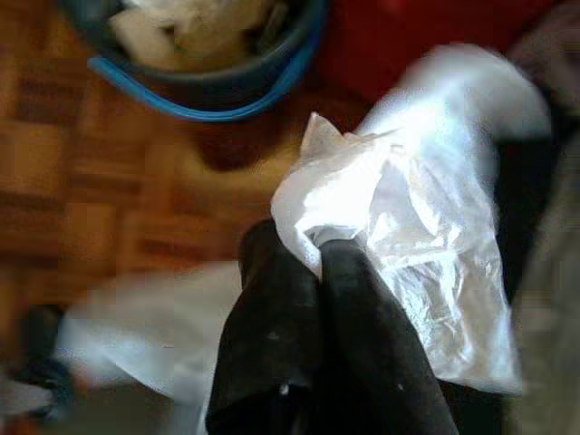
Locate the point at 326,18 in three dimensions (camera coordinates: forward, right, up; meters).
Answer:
(0.463, 0.047, 0.250)

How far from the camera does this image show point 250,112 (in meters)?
0.47

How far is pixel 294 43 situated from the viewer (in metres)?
0.41

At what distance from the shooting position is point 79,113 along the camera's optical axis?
667 mm

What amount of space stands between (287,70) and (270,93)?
0.120 feet

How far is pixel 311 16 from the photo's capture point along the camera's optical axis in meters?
0.42

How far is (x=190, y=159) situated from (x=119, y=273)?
24.5 cm

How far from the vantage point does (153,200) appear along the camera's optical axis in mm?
659

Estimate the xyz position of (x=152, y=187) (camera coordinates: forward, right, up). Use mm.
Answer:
(659, -249, 48)

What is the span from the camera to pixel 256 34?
47.1 centimetres

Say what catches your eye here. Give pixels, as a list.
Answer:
- parquet floor (82, 181)
- crumpled clear plastic bag (417, 236)

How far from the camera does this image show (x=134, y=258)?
0.66 m

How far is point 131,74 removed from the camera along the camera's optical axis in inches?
15.26
